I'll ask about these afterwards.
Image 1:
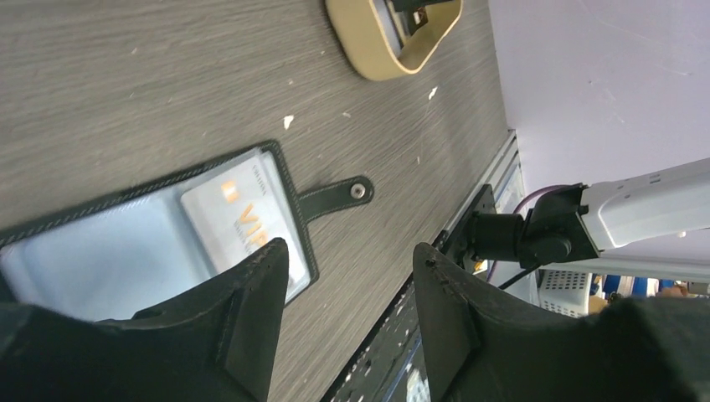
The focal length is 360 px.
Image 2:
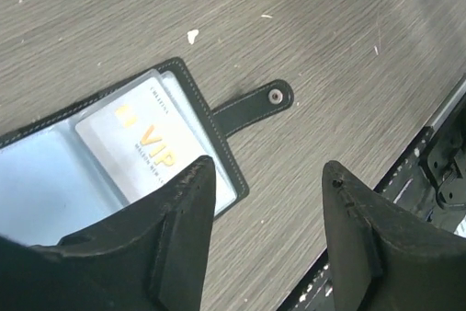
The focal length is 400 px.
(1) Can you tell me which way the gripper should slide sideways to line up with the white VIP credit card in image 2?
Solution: left
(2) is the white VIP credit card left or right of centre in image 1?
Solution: left
